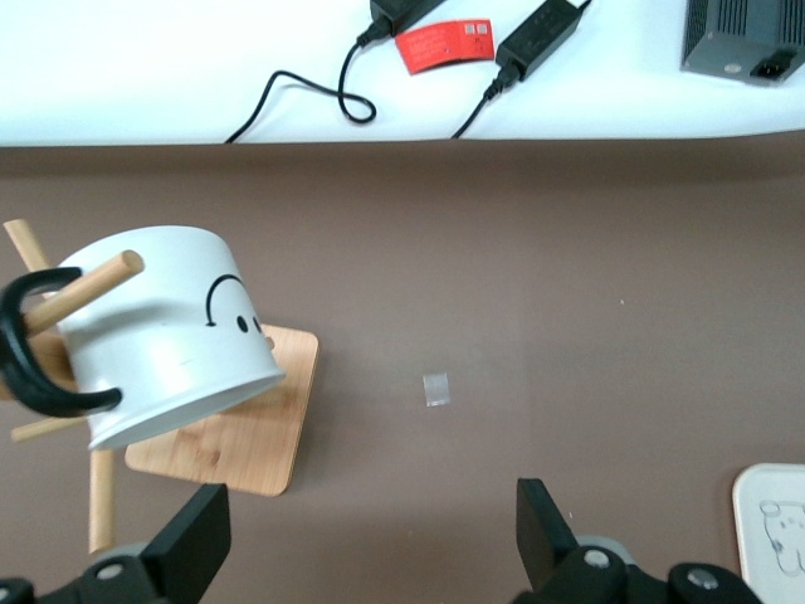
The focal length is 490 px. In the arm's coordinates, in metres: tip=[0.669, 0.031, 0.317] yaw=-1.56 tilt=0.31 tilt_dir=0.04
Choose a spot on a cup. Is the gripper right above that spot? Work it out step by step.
Cup: at (174, 339)
Going straight down, the gripper lands at: (401, 442)
Offset right in the image ≈ -0.091 m
Offset up in the image ≈ 0.060 m
Image right, in the arm's axes = (cos(yaw), sin(yaw)) = (cos(-1.56), sin(-1.56)) = (0.011, -1.000)
Image up, in the arm's axes = (-sin(yaw), cos(yaw)) = (1.000, 0.011)
Move = offset right × image right + offset up × image up = -0.091 × (0.011, -1.000) + 0.060 × (1.000, 0.011) = (0.059, 0.092) m
Goal = tip + move = (0.669, 0.031) + (0.059, 0.092) = (0.728, 0.123) m
Length of the move = √(0.059² + 0.092²) = 0.109 m
Lined up (within 0.02 m)? 0.109 ≥ 0.02, so no
